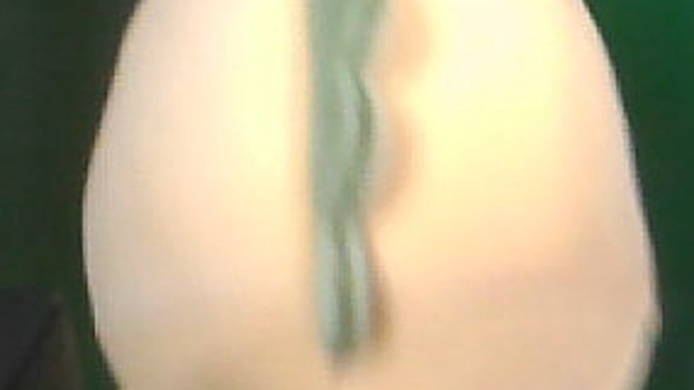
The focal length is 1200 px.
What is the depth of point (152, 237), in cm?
13.8
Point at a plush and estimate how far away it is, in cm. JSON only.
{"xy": [468, 235], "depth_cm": 13.4}
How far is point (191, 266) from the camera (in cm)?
13.5
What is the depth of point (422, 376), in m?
0.132
